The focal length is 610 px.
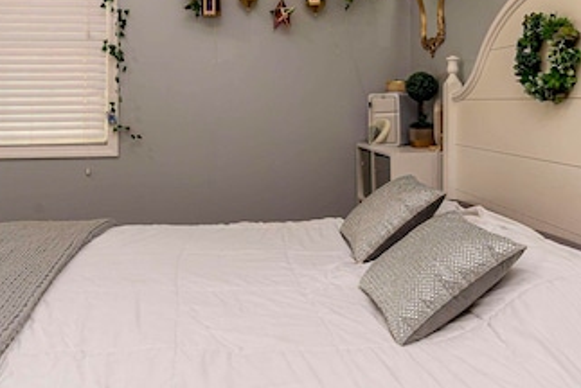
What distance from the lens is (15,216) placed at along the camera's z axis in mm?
3239

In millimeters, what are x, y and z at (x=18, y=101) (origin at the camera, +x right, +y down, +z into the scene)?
(-1421, -491, 3211)

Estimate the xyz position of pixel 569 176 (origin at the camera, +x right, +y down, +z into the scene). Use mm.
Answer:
(793, -51, 1728)

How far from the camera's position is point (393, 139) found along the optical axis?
9.81 ft

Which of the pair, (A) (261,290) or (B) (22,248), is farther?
(B) (22,248)

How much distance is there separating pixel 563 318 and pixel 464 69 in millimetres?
1598

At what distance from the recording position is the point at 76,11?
10.4ft

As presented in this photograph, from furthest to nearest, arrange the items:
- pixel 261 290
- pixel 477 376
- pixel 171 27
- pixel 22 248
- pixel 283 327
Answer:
pixel 171 27, pixel 22 248, pixel 261 290, pixel 283 327, pixel 477 376

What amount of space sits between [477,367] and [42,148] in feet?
8.75

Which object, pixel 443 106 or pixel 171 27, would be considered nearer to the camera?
pixel 443 106

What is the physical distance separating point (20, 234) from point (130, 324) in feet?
3.16

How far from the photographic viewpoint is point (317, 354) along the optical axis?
1.24m

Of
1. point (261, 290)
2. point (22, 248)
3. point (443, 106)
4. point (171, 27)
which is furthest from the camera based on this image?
point (171, 27)

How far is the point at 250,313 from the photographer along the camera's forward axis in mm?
1484

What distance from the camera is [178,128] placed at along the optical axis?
128 inches

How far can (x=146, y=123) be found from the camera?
10.6 feet

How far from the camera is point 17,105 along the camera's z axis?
3.22 meters

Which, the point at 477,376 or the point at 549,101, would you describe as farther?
the point at 549,101

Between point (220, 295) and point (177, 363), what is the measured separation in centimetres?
41

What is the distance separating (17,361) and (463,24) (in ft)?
7.13

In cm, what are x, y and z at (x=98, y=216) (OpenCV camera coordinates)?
(-100, 11, 327)

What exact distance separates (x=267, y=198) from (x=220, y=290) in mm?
1702

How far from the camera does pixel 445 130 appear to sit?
258 cm
